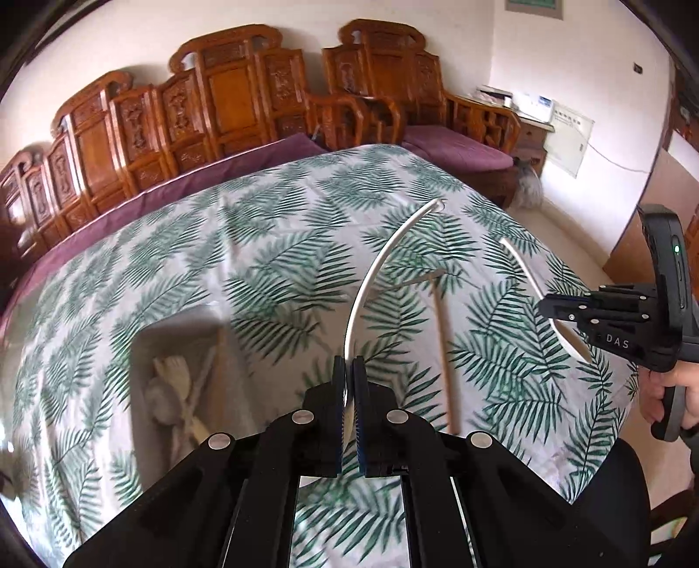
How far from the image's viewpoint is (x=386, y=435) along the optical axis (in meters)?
0.07

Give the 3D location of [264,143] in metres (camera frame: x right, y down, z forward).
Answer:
(-0.389, -0.703, 1.042)

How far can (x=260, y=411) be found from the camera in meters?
0.23

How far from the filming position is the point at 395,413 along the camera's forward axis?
8.1 cm

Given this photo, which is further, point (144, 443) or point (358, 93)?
point (358, 93)

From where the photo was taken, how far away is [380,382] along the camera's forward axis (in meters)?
0.25

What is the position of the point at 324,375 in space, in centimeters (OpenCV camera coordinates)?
(-2.4, 7.7, 25.5)

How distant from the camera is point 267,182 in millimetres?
530

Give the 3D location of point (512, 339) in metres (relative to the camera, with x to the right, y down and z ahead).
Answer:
(0.192, 0.050, 0.272)

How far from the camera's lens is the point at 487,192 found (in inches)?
39.79

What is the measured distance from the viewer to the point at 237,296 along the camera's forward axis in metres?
0.32

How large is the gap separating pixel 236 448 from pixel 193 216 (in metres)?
0.52

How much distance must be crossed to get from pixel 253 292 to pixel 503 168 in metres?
1.15

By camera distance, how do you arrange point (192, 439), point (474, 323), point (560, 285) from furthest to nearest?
point (560, 285) > point (474, 323) > point (192, 439)

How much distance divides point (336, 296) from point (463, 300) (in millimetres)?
156

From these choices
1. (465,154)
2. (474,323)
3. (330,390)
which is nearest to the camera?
(330,390)

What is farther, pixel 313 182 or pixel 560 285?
pixel 313 182

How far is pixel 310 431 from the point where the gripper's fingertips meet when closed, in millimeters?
55

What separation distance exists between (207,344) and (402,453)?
266 mm

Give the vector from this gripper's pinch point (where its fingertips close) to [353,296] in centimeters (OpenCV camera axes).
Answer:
(0.6, -3.5, 18.8)

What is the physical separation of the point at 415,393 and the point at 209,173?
1.05m

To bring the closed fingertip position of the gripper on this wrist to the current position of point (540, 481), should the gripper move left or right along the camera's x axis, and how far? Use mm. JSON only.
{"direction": "right", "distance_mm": 51}

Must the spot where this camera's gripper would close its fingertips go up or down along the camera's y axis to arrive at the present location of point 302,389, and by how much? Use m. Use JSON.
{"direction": "down", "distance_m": 0.054}

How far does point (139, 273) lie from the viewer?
36.0 centimetres

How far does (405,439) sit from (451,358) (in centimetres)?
21.3

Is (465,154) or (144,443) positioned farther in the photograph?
(465,154)

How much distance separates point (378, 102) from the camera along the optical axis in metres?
0.72
